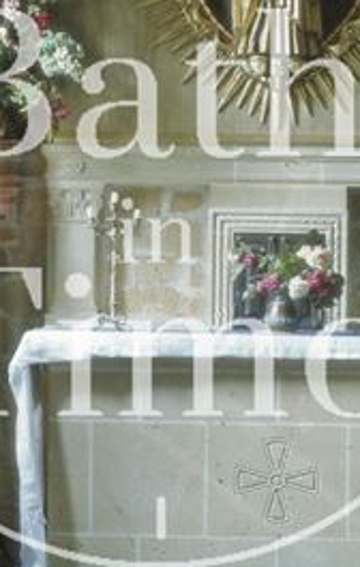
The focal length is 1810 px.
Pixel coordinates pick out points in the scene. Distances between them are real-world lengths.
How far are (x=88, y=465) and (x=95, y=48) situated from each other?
6.51 ft

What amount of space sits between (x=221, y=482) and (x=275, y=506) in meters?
0.22

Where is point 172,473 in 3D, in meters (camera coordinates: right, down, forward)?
(-0.03, 0.73, 6.97)

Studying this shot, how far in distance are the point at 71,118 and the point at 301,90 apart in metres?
1.01

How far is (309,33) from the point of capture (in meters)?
7.87

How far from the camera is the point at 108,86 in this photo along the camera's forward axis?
7941 mm

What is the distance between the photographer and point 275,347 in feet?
22.6

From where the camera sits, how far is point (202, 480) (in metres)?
6.96

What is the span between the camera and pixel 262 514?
692 centimetres

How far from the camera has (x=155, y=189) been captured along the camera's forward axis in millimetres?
8040

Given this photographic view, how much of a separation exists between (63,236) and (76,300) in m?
0.29

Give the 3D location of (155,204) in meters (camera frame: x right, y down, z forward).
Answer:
(-0.11, -0.35, 8.05)

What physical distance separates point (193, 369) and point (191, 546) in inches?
26.8

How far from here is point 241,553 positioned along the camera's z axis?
22.7ft

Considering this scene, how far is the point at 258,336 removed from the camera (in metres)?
6.92

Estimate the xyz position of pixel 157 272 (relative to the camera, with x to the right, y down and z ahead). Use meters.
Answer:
(-0.10, -0.05, 8.03)

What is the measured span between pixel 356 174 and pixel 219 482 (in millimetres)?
1630

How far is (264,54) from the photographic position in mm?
7874
